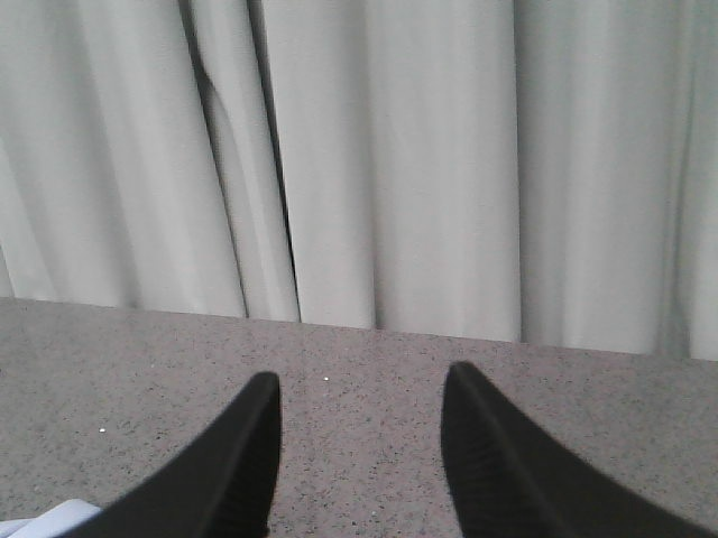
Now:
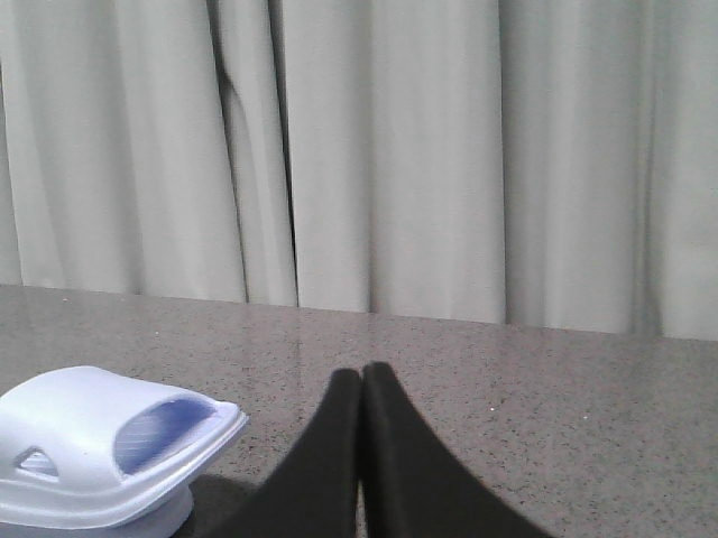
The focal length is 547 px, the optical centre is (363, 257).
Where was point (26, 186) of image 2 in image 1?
[3, 199]
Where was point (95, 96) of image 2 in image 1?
[64, 100]
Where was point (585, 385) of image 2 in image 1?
[609, 431]
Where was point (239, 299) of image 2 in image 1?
[238, 314]
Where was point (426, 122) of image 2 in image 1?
[431, 124]
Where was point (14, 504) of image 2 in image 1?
out of view
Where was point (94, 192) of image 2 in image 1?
[75, 203]
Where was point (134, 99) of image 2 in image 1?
[107, 99]
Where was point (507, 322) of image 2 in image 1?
[523, 340]
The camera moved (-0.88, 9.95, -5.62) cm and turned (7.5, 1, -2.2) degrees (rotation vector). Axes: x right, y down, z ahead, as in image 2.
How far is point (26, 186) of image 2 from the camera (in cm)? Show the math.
Same point in image 1: (3, 199)
Lens distortion: small
Without the rotation = (3, 199) rotated by (-7.5, -1, 2.2) degrees = (-7, 257)
Disparity in y = 257 - 186 = 71 px
Pixels from centre = 257 - 257 = 0 px
Depth = (focal length * move down - pixels from centre * move ahead) / disparity = (547 * 9.95 - 0 * (-5.62)) / 71 = (5442.65 - 0) / 71 = 5442.65 / 71 = 76.7 cm
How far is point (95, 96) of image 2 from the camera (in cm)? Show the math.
Same point in image 1: (64, 100)
Lens distortion: small
Without the rotation = (64, 100) rotated by (-7.5, -1, 2.2) degrees = (65, 163)
Disparity in y = 163 - 96 = 67 px
Pixels from centre = 163 - 257 = -94 px
Depth = (focal length * move down - pixels from centre * move ahead) / disparity = (547 * 9.95 - (-94) * (-5.62)) / 67 = (5442.65 - 528.28) / 67 = 4914.37 / 67 = 73.3 cm
